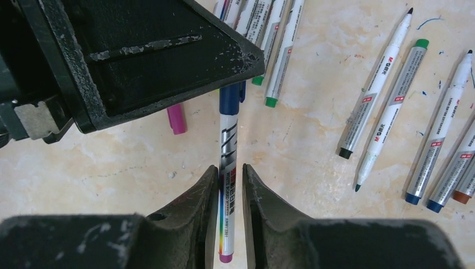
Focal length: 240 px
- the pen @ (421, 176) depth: 196 mm
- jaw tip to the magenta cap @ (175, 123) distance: 95 mm
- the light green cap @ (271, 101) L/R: right
